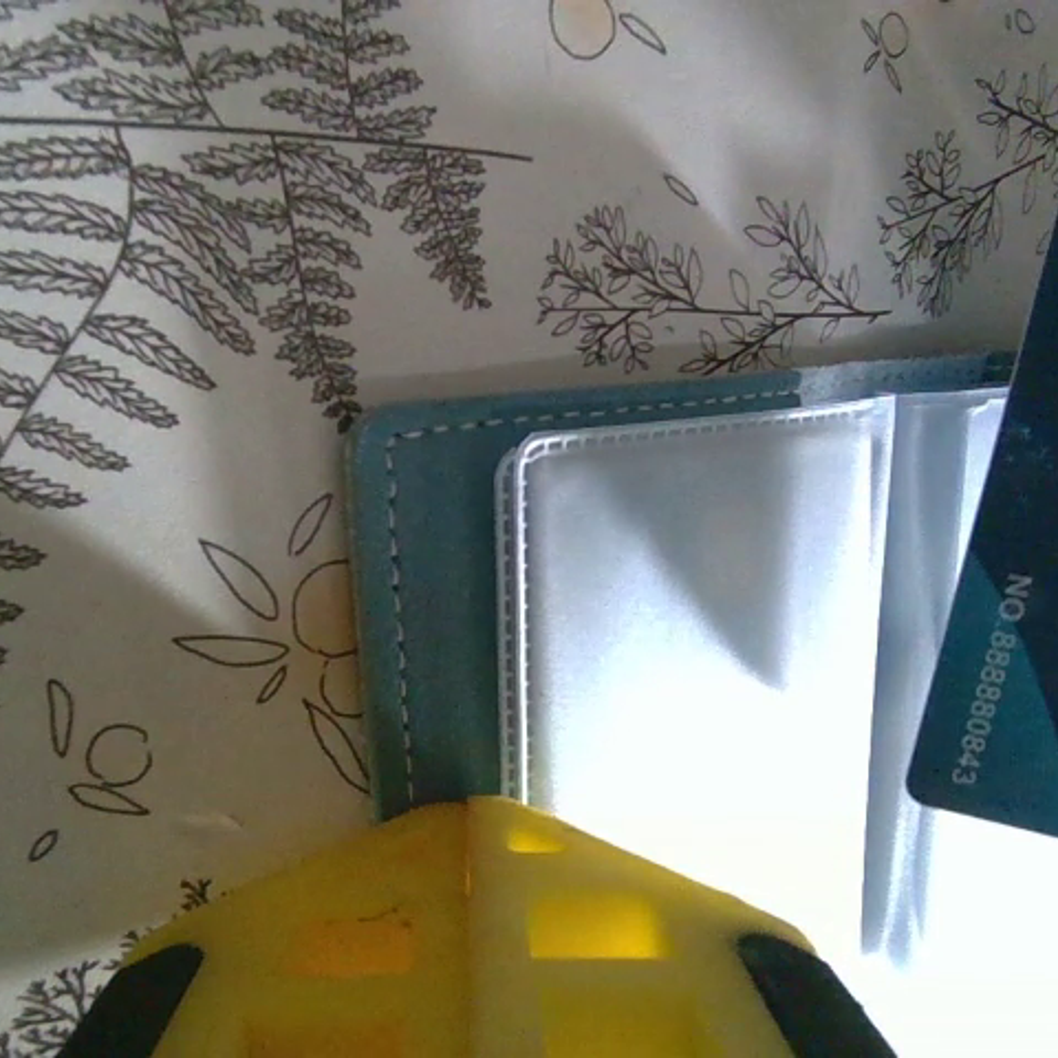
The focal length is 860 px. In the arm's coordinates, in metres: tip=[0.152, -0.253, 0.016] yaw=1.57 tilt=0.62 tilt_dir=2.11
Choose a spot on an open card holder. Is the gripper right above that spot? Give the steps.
Open card holder: pixel (428, 596)
Where the gripper would land: (451, 830)
Error right in the image ≈ -0.004 m
Error up in the image ≈ 0.028 m
Image right, in the arm's axes = (cos(yaw), sin(yaw)) = (cos(1.57), sin(1.57)) = (0.001, 1.000)
Image up, in the arm's axes = (-sin(yaw), cos(yaw)) = (-1.000, 0.001)
Move = error right × image right + error up × image up = -0.004 × (0.001, 1.000) + 0.028 × (-1.000, 0.001) = (-0.028, -0.004) m
Goal = tip + move = (0.152, -0.253) + (-0.028, -0.004) = (0.124, -0.257) m
Length of the move = √((-0.028)² + (-0.004)²) = 0.028 m
Lined up (within 0.02 m)? 0.028 ≥ 0.02, so no
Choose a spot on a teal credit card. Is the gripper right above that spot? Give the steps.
Teal credit card: pixel (1045, 530)
Where the gripper would land: (451, 830)
Error right in the image ≈ 0.064 m
Error up in the image ≈ 0.031 m
Image right, in the arm's axes = (cos(yaw), sin(yaw)) = (cos(1.57), sin(1.57)) = (0.001, 1.000)
Image up, in the arm's axes = (-sin(yaw), cos(yaw)) = (-1.000, 0.001)
Move = error right × image right + error up × image up = 0.064 × (0.001, 1.000) + 0.031 × (-1.000, 0.001) = (-0.031, 0.064) m
Goal = tip + move = (0.152, -0.253) + (-0.031, 0.064) = (0.121, -0.189) m
Length of the move = √((-0.031)² + 0.064²) = 0.071 m
Lined up (within 0.02 m)? 0.071 ≥ 0.02, so no
